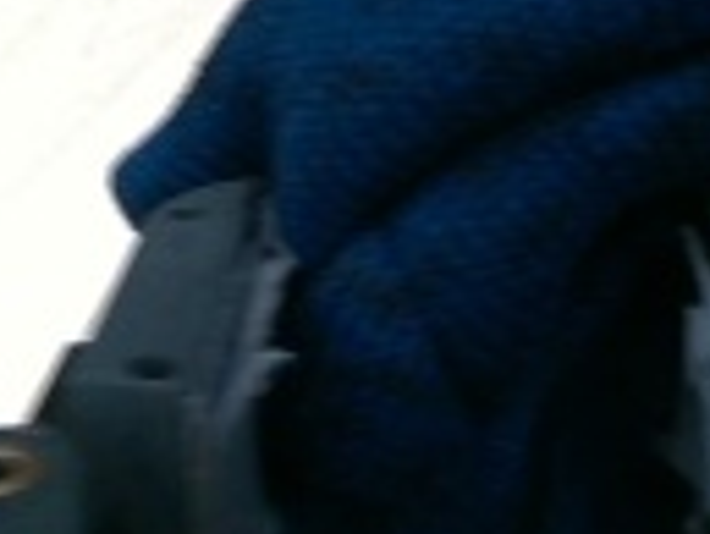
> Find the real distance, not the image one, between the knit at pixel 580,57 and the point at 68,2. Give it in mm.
258 mm
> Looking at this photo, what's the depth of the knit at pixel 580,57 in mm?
103 mm
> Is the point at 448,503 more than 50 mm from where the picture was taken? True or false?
true
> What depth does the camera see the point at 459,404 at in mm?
107 mm
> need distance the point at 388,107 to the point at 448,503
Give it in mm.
35 mm
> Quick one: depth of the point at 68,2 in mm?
335 mm
